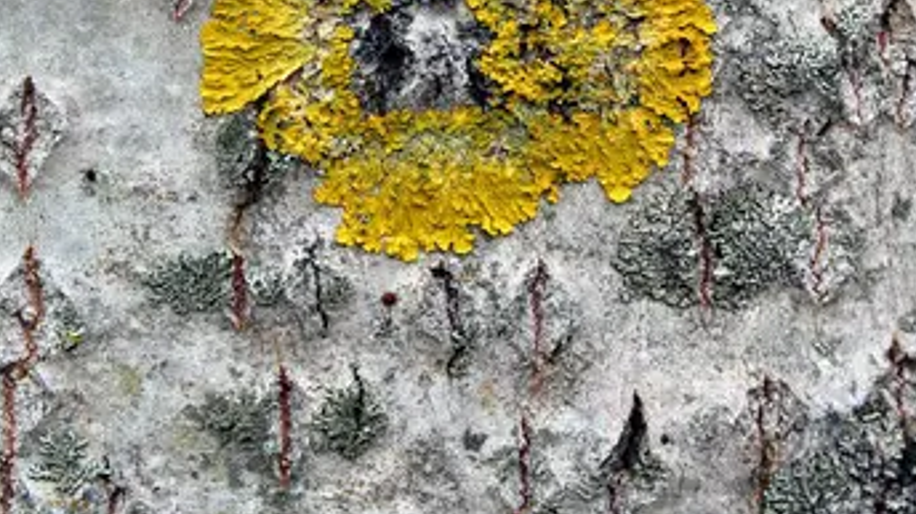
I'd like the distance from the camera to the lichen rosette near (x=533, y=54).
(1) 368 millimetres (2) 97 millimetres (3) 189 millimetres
1
